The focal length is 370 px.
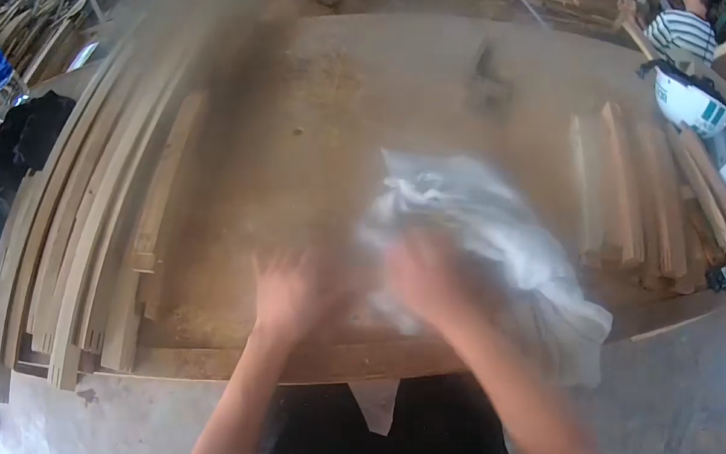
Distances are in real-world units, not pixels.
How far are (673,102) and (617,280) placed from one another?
482 millimetres

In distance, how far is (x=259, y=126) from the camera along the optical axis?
612 mm

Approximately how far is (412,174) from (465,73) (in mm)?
293

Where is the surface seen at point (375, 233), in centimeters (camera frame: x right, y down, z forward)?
(1.6, 0.8, 48.5)

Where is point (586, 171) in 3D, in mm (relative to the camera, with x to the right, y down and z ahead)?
(378, -100, 548)

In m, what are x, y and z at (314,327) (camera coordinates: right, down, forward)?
(-0.062, 0.126, 0.455)

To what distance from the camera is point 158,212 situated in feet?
1.506

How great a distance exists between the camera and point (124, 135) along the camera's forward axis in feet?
1.713

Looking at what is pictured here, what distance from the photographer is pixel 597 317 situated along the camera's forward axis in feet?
1.334

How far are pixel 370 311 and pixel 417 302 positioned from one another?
71 millimetres

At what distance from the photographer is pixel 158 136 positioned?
51.8cm

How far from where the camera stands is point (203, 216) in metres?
0.537

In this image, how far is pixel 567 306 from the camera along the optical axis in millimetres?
412

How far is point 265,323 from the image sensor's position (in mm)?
422

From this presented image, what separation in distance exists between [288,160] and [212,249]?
0.182 m

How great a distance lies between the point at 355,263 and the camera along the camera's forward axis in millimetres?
482
